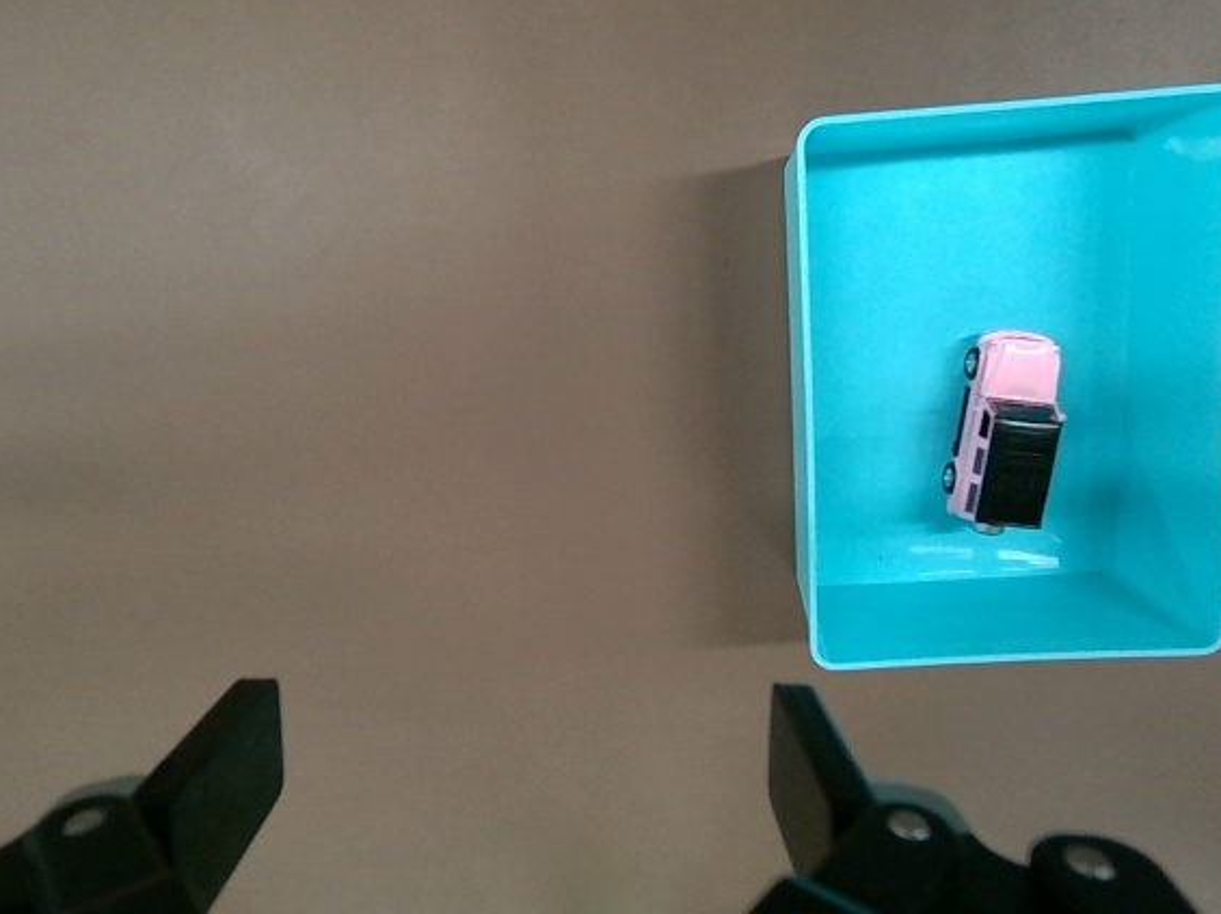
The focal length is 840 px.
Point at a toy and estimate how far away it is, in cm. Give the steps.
Location: (999, 472)
Edges: (987, 533), (1025, 331)
Apparent span = sqrt((1025 - 987)**2 + (533 - 331)**2) = 206 px
True span ~ 13.2 cm
Depth = focal length * true span / apparent span = 840 * 13.2 / 206 = 53.8 cm
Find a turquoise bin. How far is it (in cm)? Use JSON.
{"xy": [1085, 221], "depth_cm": 52.4}
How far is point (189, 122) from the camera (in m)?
0.552
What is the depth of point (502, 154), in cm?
54.3
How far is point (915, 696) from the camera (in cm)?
59.2
